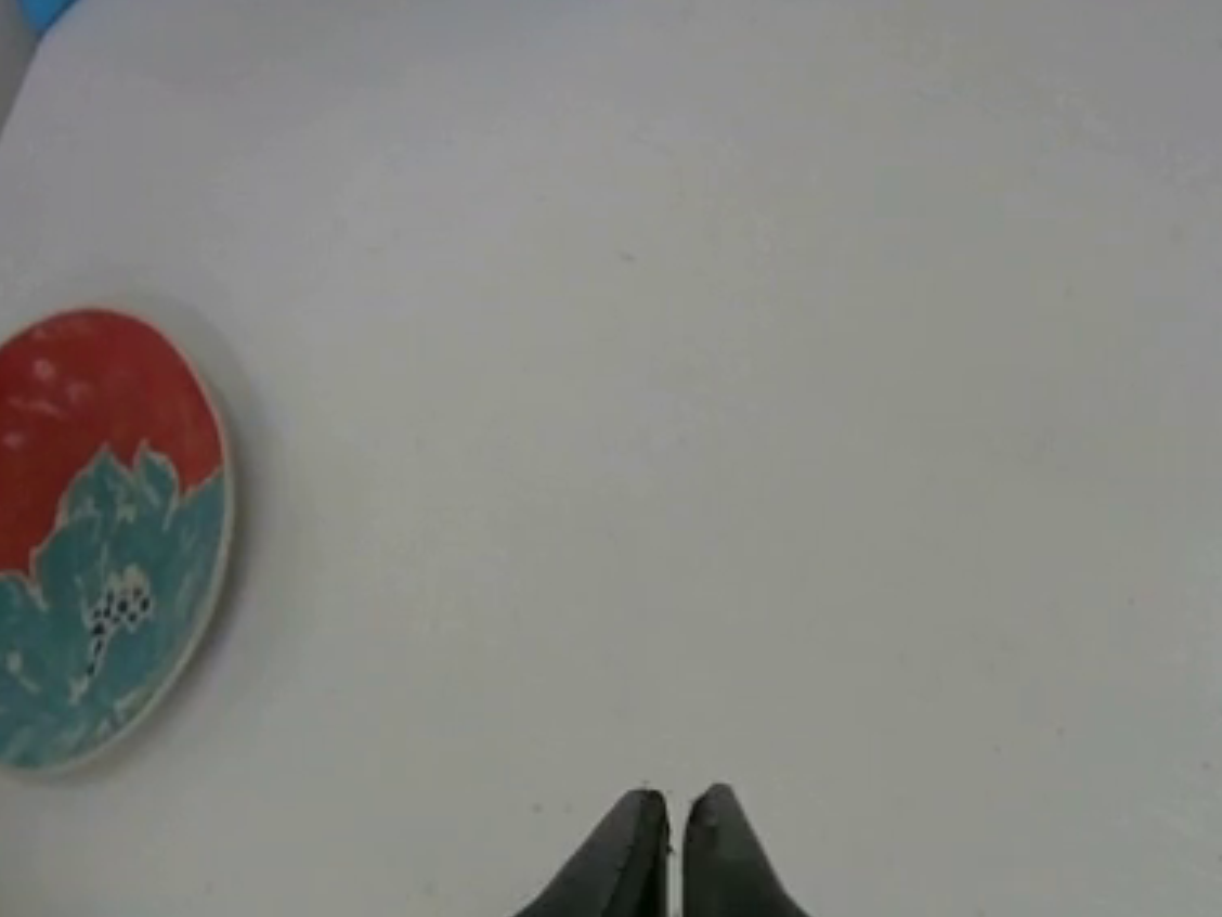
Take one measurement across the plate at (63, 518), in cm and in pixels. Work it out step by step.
True span ≈ 21.0 cm
Opposite edges: (4, 767), (117, 312)
Span in pixels = sqrt((117 - 4)^2 + (767 - 312)^2) = 469 px
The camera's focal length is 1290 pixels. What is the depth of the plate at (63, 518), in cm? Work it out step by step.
Distance = focal length * true span / span in pixels = 1290 * 21.0 / 469 = 57.8 cm
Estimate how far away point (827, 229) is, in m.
0.466
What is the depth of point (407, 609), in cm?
51.6
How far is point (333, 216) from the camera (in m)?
0.563
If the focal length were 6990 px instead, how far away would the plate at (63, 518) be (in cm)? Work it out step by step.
Distance = focal length * true span / span in pixels = 6990 * 21.0 / 469 = 313.0 cm
